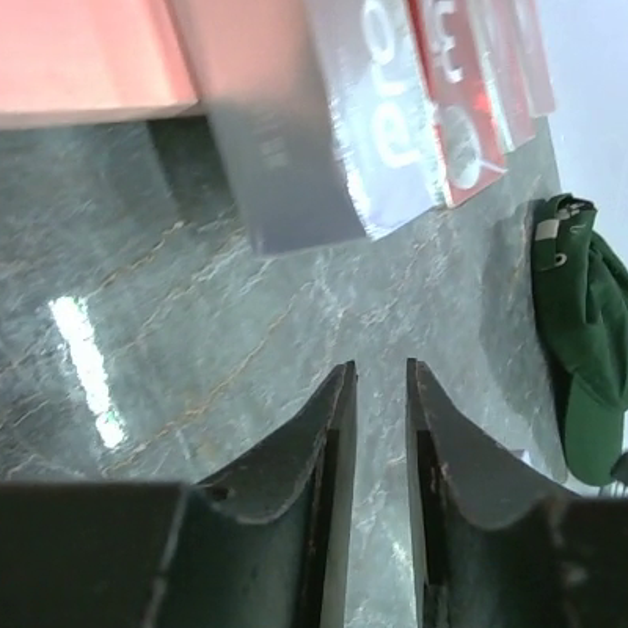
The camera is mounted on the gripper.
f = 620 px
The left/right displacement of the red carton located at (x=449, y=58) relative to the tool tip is 0.9 inches to the right.
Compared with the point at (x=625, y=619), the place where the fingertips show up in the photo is higher.
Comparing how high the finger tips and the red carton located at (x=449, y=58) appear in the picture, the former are lower.
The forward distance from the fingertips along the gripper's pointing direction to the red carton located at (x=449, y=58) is 4.3 inches.
